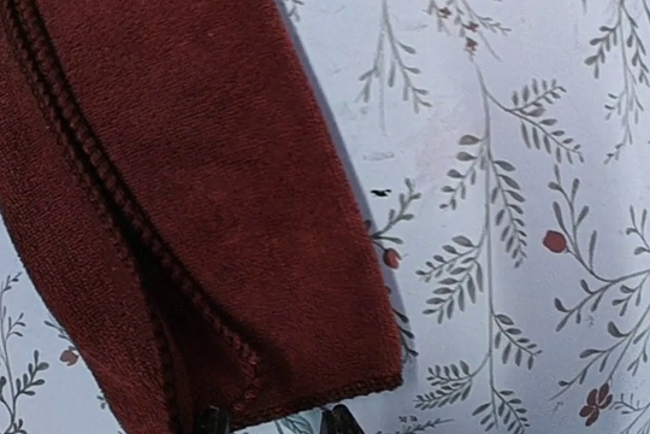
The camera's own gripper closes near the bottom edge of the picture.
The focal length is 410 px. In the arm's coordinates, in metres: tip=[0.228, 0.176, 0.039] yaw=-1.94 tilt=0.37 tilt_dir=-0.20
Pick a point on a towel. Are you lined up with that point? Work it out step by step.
Towel: pixel (175, 194)
Where the gripper would land: (279, 375)
Error right in the picture ≈ -0.029 m
Error up in the picture ≈ 0.056 m
Picture right, in the arm's axes = (cos(yaw), sin(yaw)) = (cos(-1.94), sin(-1.94)) = (-0.361, -0.933)
Picture up, in the arm's axes = (-sin(yaw), cos(yaw)) = (0.933, -0.361)
Move = error right × picture right + error up × picture up = -0.029 × (-0.361, -0.933) + 0.056 × (0.933, -0.361) = (0.063, 0.007) m
Target = tip + move = (0.228, 0.176) + (0.063, 0.007) = (0.291, 0.183) m
Distance to move = √(0.063² + 0.007²) = 0.063 m
Lined up (within 0.02 m)? 0.063 ≥ 0.02, so no
